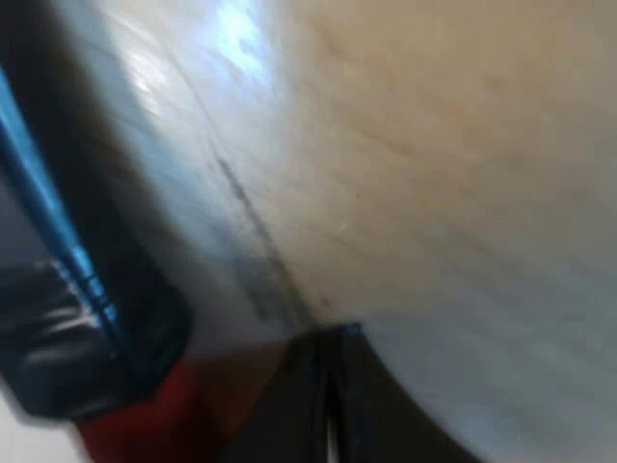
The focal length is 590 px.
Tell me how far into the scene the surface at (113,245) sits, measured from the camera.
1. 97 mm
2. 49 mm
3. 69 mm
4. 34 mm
1.
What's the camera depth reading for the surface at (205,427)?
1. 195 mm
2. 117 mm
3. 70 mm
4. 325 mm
2.
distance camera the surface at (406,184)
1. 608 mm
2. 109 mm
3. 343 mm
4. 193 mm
2.
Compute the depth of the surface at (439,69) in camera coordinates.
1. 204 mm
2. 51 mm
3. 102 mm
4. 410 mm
3.
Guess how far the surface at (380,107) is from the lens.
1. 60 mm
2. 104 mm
2.
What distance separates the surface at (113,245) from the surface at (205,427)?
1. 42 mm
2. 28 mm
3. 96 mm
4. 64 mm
1.
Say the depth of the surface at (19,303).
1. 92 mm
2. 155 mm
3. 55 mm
1.
